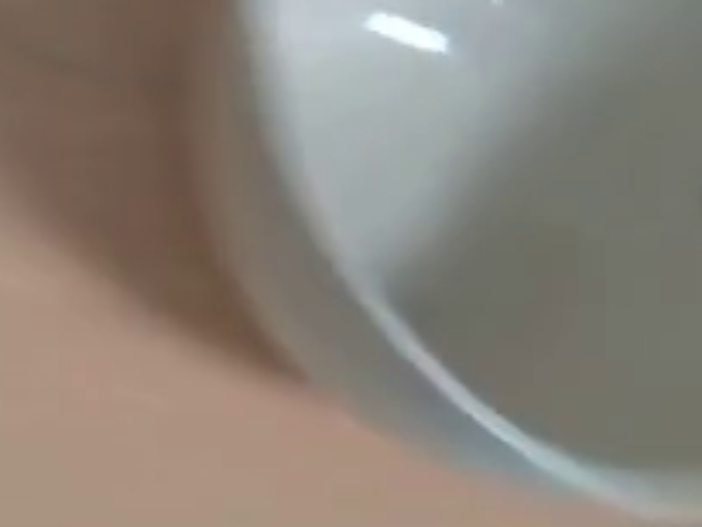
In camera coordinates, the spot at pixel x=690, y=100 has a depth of 24.1 centimeters.
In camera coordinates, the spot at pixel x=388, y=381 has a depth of 16.4 centimeters.
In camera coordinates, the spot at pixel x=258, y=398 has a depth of 20.8 centimeters.
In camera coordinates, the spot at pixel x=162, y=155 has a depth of 21.2 centimeters.
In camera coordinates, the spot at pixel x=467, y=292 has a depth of 24.3 centimeters.
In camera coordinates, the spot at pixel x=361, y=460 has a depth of 21.7 centimeters.
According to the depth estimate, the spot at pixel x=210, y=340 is 20.5 centimeters from the camera.
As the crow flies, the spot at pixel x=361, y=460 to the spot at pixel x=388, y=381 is 5.6 centimeters.
